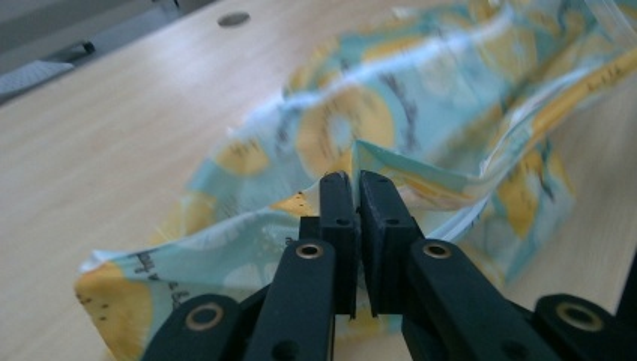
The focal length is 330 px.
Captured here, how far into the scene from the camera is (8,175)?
1.030 ft

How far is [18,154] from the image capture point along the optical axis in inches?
13.17

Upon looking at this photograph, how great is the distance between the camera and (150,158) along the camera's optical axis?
1.006 ft

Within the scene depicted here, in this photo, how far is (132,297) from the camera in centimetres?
11.2

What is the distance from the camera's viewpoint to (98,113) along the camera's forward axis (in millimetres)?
367

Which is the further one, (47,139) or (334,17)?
(334,17)

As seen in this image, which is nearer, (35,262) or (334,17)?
(35,262)

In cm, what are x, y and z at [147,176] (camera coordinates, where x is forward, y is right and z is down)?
(29.1, -15.3, -0.4)

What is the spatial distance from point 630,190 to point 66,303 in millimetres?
401

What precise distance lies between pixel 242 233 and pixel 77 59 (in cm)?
214.7

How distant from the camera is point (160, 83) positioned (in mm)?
394

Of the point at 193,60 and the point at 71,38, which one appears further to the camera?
the point at 71,38

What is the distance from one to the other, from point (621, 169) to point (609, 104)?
0.256 ft

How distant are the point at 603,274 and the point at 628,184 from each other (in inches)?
3.27

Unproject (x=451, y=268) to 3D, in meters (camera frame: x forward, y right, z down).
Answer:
(0.064, 0.026, 0.017)

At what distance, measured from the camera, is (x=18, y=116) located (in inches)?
15.04

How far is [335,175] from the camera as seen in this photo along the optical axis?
0.11 m

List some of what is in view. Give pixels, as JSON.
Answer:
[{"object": "cloth", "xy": [361, 113]}]
